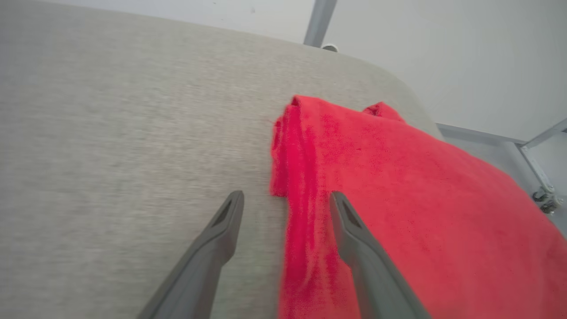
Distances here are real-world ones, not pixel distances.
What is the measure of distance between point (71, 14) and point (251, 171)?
9.86 inches

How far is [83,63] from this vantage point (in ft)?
0.549

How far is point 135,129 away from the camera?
0.143m

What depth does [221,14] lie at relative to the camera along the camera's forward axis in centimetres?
37.6

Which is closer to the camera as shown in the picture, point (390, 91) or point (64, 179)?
point (64, 179)

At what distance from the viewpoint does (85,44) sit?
7.22 inches

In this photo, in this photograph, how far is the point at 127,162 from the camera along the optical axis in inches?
5.06

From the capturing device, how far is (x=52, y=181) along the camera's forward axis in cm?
11.2

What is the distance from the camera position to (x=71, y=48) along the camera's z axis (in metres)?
0.175

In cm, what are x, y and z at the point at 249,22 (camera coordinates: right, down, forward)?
(-6.1, -24.9, 39.1)

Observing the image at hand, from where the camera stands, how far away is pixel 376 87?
0.898 feet

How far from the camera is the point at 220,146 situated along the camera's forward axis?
6.03 inches

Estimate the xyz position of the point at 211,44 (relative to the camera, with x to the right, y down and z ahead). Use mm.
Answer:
(-76, -124, 232)

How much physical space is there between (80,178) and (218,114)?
0.094 meters

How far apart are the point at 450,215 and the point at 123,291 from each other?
199 mm

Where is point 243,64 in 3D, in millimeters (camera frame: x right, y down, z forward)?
(-40, -97, 223)

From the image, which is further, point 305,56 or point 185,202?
point 305,56

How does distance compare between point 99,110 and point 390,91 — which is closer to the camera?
point 99,110

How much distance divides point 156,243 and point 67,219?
0.046 metres

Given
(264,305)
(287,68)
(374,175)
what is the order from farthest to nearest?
(287,68) → (374,175) → (264,305)

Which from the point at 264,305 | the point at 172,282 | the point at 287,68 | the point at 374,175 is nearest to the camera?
the point at 172,282

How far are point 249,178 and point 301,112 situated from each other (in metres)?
0.061

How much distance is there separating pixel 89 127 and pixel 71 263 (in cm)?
8.2
